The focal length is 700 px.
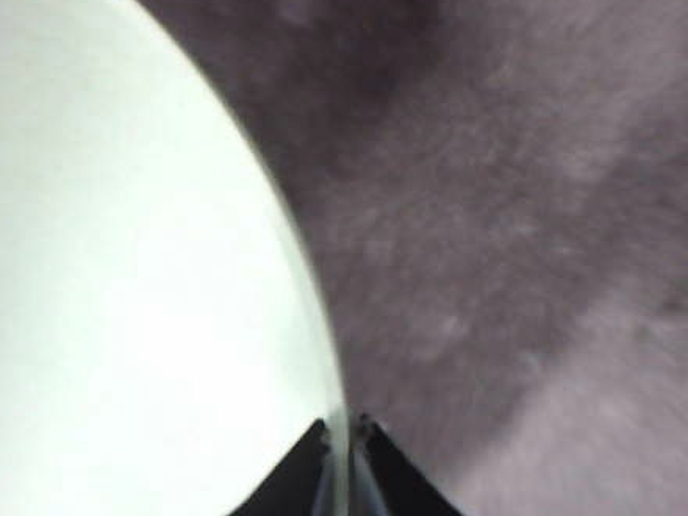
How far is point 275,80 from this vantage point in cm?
18.9

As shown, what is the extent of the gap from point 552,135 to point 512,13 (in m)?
0.03

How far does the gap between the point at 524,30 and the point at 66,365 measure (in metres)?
0.14

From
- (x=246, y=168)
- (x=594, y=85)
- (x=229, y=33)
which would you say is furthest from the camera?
(x=229, y=33)

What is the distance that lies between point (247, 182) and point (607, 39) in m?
0.09

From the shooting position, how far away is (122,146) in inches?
6.03

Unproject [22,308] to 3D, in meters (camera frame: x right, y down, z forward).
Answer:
(-0.078, 0.013, 0.173)

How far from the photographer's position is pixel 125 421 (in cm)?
16.9

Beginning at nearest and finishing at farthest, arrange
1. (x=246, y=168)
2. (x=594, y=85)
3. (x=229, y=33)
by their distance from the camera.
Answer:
(x=246, y=168)
(x=594, y=85)
(x=229, y=33)

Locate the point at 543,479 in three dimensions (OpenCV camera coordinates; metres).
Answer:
(0.055, 0.061, 0.191)

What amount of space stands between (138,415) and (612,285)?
0.12m

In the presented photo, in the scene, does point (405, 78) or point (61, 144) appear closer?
point (61, 144)

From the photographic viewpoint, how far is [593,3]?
16.5cm

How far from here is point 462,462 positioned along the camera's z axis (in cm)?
19.6

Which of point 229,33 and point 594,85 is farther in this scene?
point 229,33

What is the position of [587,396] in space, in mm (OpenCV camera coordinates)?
(64, 36, 184)

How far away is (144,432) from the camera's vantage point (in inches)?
6.57

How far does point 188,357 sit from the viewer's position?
16.0 cm

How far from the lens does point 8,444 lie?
0.18 meters

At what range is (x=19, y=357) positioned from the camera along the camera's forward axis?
0.18 meters

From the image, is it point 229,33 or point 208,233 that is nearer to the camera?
point 208,233

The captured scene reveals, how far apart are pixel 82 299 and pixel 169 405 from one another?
3.3 centimetres

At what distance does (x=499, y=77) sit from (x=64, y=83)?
99 mm
